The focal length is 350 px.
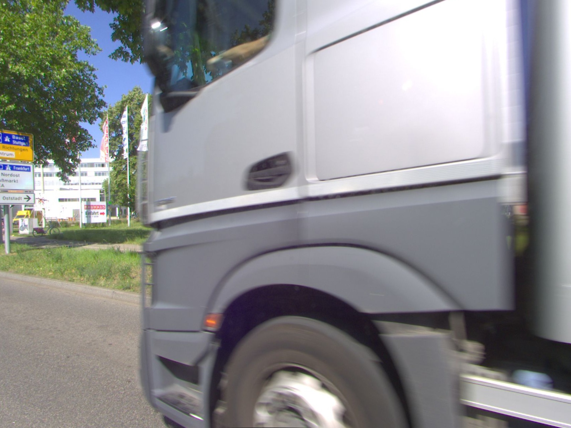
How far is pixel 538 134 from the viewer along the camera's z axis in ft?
3.79

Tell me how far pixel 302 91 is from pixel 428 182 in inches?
25.4

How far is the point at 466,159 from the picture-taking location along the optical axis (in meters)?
1.48

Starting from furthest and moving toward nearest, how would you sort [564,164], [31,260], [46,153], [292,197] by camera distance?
1. [46,153]
2. [31,260]
3. [292,197]
4. [564,164]

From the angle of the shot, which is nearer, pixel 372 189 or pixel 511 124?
pixel 511 124

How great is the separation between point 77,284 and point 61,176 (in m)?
12.4

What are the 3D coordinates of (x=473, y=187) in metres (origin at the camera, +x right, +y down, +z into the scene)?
(0.71, -0.10, 1.36)

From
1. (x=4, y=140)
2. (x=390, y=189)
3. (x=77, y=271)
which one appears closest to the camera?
(x=390, y=189)

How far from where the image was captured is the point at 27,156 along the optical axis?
14379 mm

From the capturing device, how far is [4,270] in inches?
379

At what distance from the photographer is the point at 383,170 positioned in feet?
5.29

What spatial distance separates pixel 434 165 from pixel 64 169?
2089 centimetres

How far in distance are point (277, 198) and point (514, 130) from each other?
3.44 ft

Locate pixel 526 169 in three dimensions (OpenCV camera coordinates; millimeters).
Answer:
(847, -149, 1281)

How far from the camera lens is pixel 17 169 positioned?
14099 mm

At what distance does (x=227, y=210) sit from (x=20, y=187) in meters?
16.1

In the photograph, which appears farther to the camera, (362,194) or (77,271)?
(77,271)

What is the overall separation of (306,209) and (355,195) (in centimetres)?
23

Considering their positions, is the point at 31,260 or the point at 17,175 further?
the point at 17,175

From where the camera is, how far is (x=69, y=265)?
9.39 m

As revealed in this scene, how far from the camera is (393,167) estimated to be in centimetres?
161

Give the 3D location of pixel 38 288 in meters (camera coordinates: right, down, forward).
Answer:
(-5.68, 1.65, 7.76)

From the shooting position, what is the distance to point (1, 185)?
13.6 meters
